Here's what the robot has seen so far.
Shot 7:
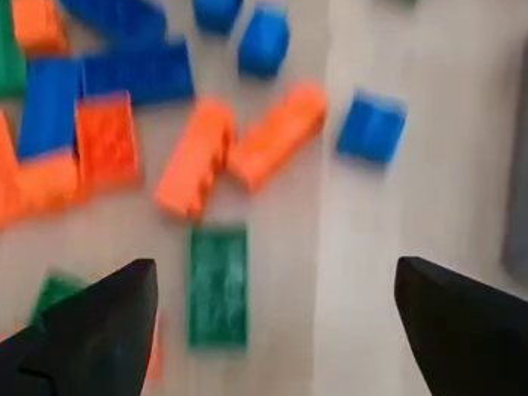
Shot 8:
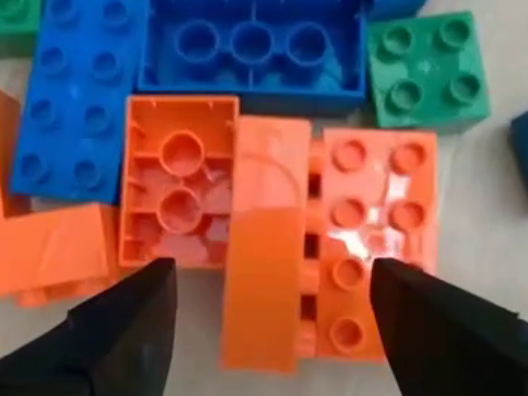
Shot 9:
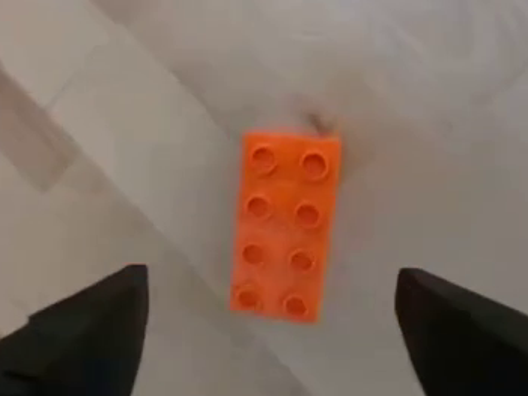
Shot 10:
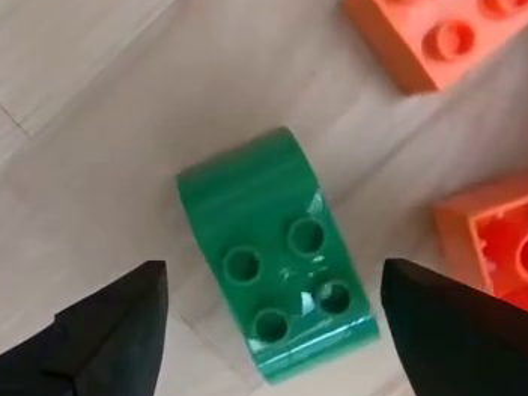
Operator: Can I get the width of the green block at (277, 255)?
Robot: 0.029 m
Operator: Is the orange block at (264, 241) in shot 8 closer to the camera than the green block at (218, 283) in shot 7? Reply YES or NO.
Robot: YES
